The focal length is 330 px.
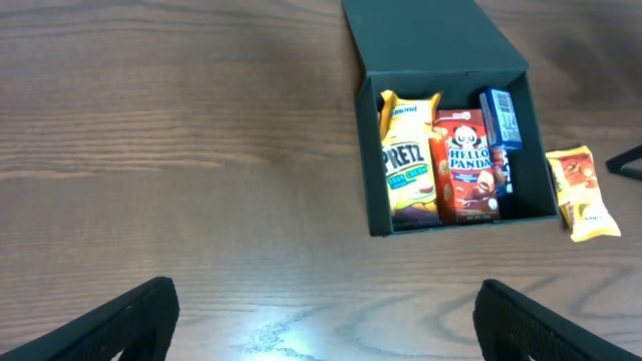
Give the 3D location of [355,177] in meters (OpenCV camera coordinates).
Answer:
(0.042, -0.004, 0.429)

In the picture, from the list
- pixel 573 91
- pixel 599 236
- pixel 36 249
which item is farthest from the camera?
pixel 573 91

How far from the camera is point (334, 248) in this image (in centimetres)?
41.0

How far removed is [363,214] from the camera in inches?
16.58

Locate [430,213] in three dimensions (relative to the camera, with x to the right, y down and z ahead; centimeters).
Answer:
(13.0, 3.9, 39.4)

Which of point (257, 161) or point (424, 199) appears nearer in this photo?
point (424, 199)

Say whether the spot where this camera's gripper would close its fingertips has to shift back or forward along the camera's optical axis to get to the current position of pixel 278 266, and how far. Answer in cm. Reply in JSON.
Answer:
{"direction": "forward", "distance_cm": 30.5}

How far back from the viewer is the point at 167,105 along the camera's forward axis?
1.390 ft

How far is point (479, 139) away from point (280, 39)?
0.299 m

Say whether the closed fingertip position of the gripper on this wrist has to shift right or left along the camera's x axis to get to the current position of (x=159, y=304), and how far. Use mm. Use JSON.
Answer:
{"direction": "left", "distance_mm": 43}

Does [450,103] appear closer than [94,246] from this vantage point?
No

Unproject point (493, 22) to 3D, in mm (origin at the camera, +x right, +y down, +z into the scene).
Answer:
(259, -242, 493)

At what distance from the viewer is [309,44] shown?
0.458 m

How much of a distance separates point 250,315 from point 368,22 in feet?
1.324

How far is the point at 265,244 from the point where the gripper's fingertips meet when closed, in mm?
319

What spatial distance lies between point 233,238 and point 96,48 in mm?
313

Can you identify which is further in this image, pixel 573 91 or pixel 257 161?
pixel 573 91

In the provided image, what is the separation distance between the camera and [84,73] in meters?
0.422

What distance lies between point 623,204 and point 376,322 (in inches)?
15.35

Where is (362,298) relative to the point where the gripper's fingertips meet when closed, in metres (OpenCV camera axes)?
(0.049, 0.112, 0.307)

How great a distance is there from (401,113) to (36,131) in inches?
17.78

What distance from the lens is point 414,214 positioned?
0.392 meters

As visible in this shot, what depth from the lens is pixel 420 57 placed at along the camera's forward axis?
0.391m

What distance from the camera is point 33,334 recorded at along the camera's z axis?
0.363 metres

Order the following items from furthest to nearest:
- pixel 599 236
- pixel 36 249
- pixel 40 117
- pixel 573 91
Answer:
1. pixel 573 91
2. pixel 599 236
3. pixel 40 117
4. pixel 36 249

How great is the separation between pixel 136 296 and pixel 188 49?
0.440m

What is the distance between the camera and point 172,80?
16.95 inches
